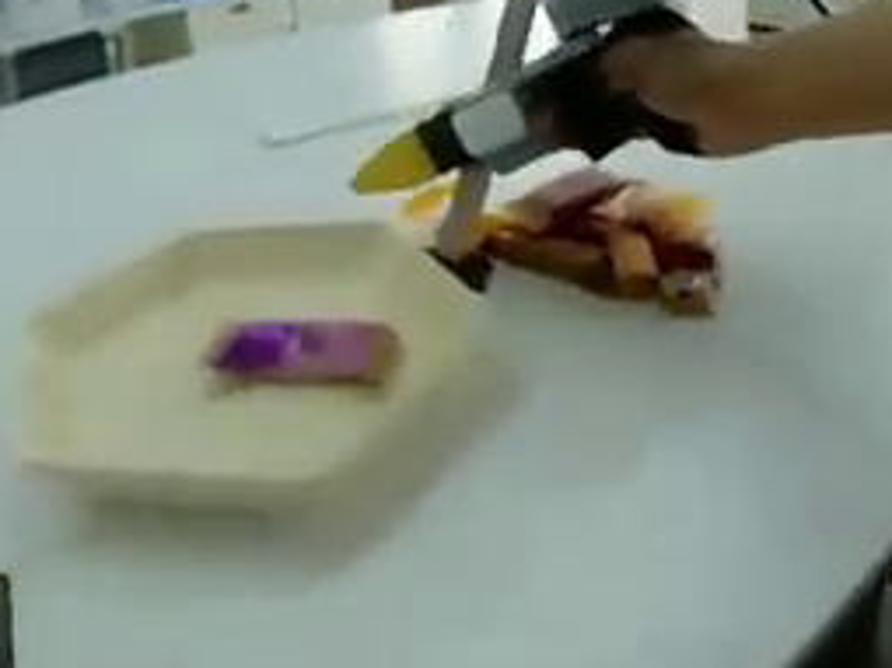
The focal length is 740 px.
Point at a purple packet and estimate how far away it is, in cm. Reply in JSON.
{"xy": [260, 351], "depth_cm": 30.5}
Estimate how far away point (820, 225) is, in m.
0.428
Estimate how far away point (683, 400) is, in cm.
29.1
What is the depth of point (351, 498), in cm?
25.5
